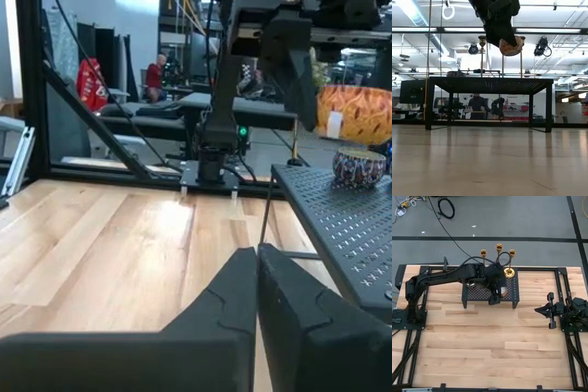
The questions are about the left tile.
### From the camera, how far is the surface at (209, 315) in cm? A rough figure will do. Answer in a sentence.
The distance between the camera and the surface at (209, 315) comes out to 6 centimeters.

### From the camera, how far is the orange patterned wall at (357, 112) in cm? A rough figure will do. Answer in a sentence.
The orange patterned wall at (357, 112) is at a depth of 23 centimeters.

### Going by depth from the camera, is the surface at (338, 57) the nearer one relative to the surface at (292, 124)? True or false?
True

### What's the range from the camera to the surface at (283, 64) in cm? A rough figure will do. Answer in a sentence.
The range from the camera to the surface at (283, 64) is 27 centimeters.

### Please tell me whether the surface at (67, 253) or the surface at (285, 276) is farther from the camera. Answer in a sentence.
Looking at the surface at (67, 253) and the surface at (285, 276), the one further back is the surface at (67, 253).

